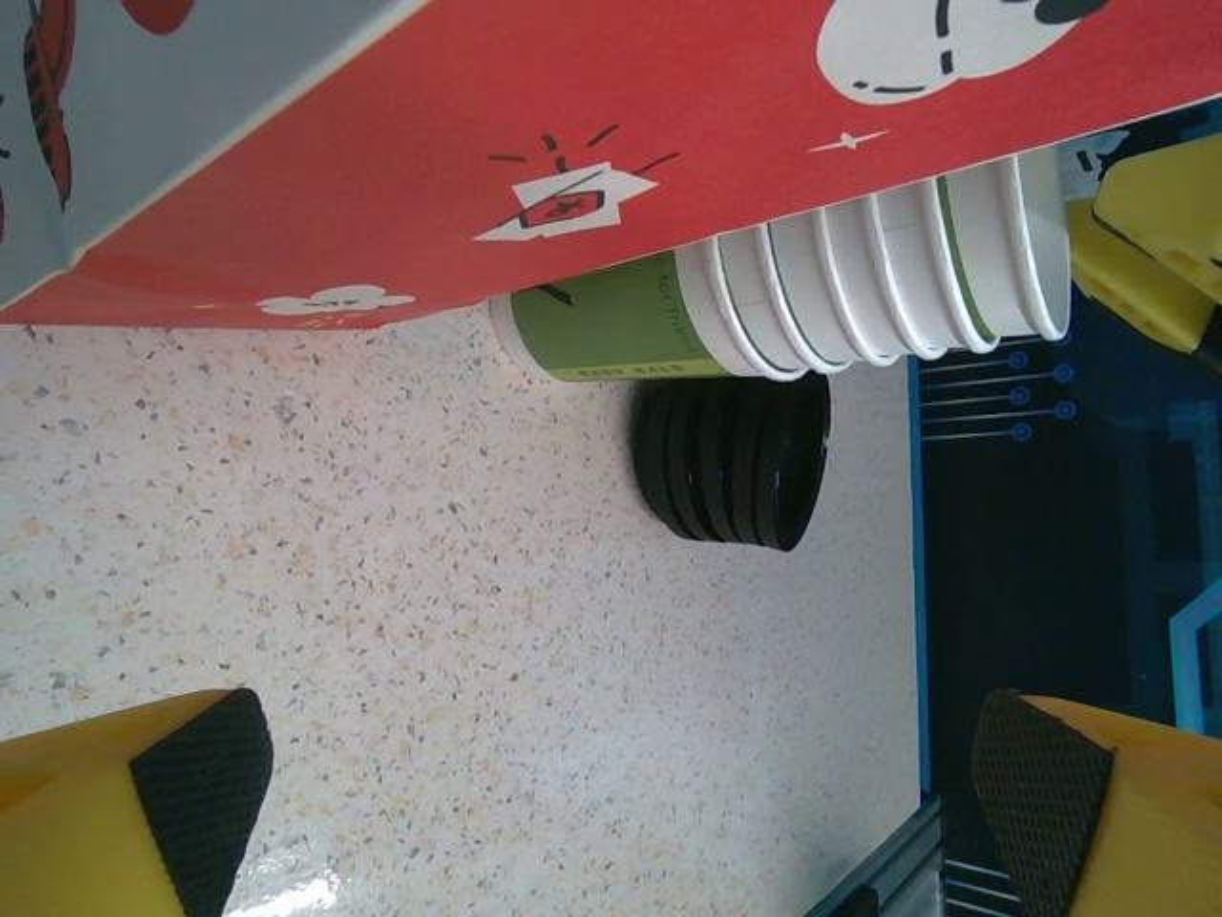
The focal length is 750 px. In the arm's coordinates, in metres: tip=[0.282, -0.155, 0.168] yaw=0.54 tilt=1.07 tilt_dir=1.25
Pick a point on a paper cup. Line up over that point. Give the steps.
Paper cup: at (617, 323)
Spot straight below the gripper: (119, 641)
Gap right in the image: about 0.124 m
Gap up in the image: about 0.104 m
Image right, in the arm's axes = (cos(yaw), sin(yaw)) = (cos(0.54), sin(0.54)) = (0.858, 0.514)
Image up, in the arm's axes = (-sin(yaw), cos(yaw)) = (-0.514, 0.858)
Move = gap right * image right + gap up * image up = 0.124 * (0.858, 0.514) + 0.104 * (-0.514, 0.858) = (0.053, 0.153) m
Goal = tip + move = (0.282, -0.155) + (0.053, 0.153) = (0.335, -0.002) m
Distance to move = sqrt(0.053^2 + 0.153^2) = 0.162 m
Lined up before moving (within 0.02 m)? 0.162 >= 0.02, so no
